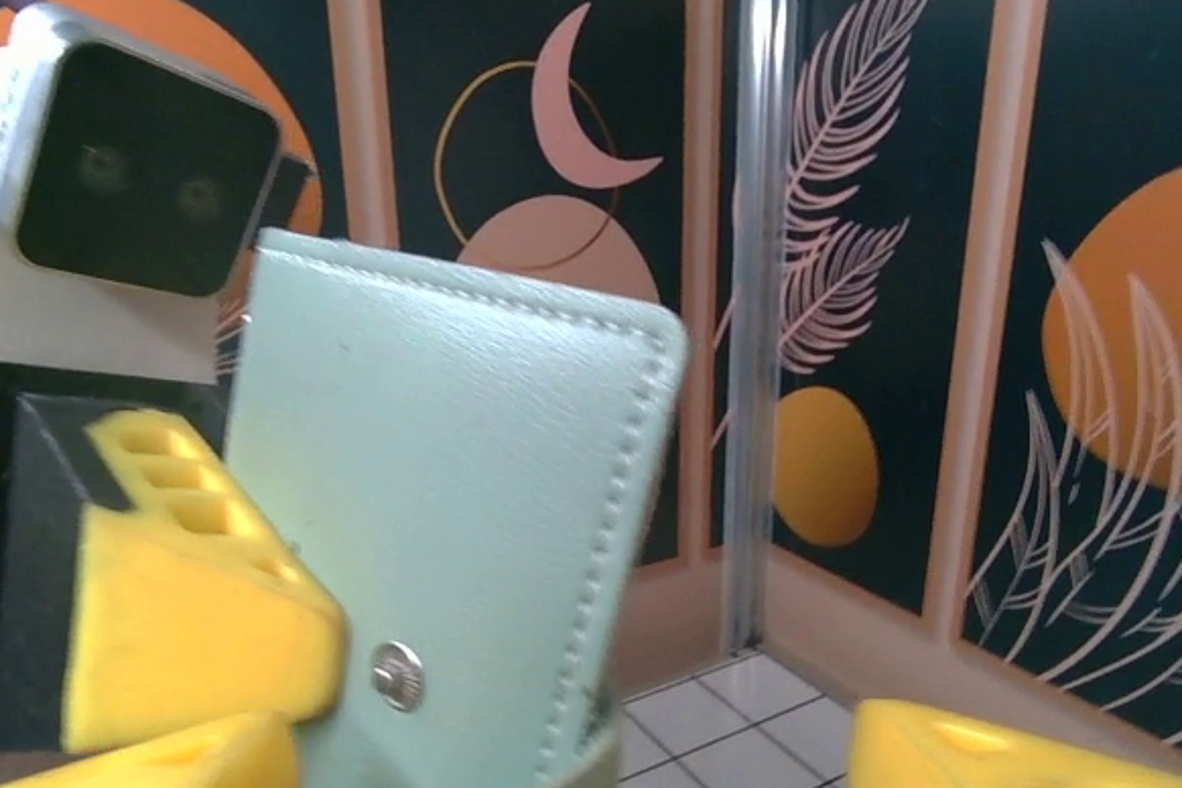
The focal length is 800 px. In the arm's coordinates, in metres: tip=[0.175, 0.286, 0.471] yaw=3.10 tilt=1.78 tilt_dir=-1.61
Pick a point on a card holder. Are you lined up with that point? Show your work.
Card holder: at (462, 506)
Going straight down, the gripper lands at: (569, 749)
Error right in the image: about -0.012 m
Error up in the image: about 0.011 m
Image right, in the arm's axes = (cos(yaw), sin(yaw)) = (cos(3.10), sin(3.10)) = (-0.999, 0.042)
Image up, in the arm's axes = (-sin(yaw), cos(yaw)) = (-0.042, -0.999)
Move = error right * image right + error up * image up = -0.012 * (-0.999, 0.042) + 0.011 * (-0.042, -0.999) = (0.012, -0.011) m
Goal = tip + move = (0.175, 0.286) + (0.012, -0.011) = (0.187, 0.275) m
Distance to move = sqrt(0.012^2 + (-0.011)^2) = 0.016 m
Lined up (within 0.02 m)? 0.016 < 0.02, so yes
